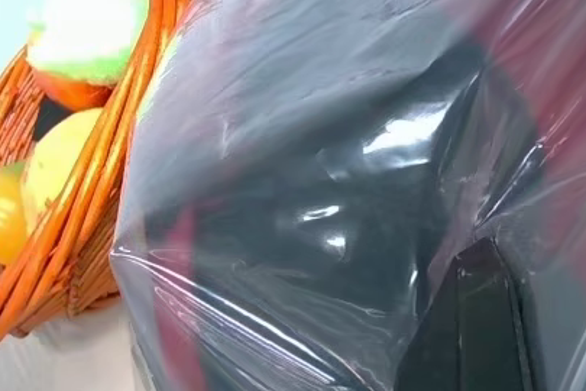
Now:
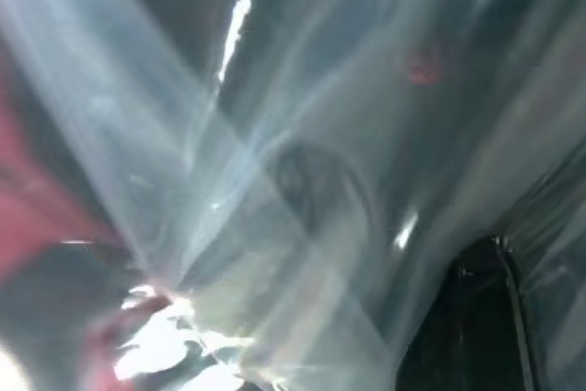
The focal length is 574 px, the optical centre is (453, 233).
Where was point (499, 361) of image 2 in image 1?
on the gripper
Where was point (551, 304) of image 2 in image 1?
moved
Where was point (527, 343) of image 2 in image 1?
on the gripper
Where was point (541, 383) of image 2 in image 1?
on the gripper
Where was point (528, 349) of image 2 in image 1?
on the gripper
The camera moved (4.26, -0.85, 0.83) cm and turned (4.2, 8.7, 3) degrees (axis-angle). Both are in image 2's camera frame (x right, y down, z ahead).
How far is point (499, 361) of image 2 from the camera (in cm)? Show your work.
In image 1: it moves with the camera, so can't triangulate
Depth by eye ≈ 7.1 cm
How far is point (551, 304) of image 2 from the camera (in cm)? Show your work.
In image 1: it moved, so can't triangulate
Depth by eye ≈ 7.9 cm
